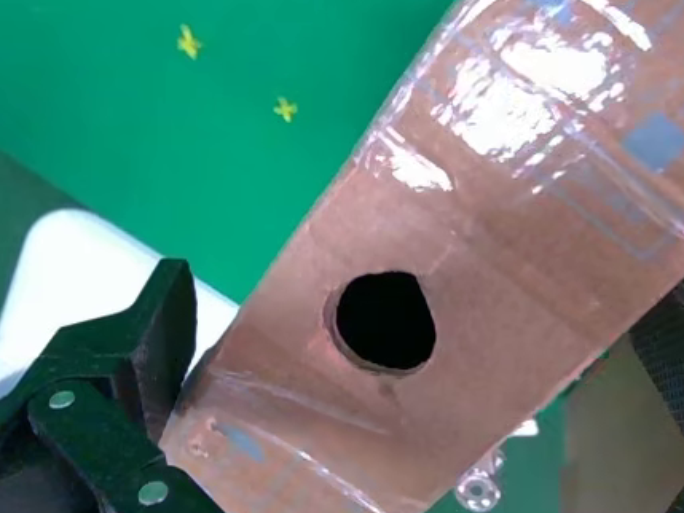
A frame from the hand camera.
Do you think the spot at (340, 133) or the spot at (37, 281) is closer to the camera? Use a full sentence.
Between the spot at (340, 133) and the spot at (37, 281), the lens is nearest to the spot at (340, 133).
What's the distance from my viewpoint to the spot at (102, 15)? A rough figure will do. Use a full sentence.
The camera sees the spot at (102, 15) at a depth of 38 centimeters.
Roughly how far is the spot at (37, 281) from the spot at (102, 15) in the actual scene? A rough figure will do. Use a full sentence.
From the spot at (37, 281) to the spot at (102, 15) it is 20 centimeters.
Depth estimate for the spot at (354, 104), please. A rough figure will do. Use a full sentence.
The distance between the camera and the spot at (354, 104) comes out to 36 centimeters.
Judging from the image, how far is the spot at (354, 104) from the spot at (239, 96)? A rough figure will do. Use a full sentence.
Measured point to point, the spot at (354, 104) and the spot at (239, 96) are 6 centimeters apart.
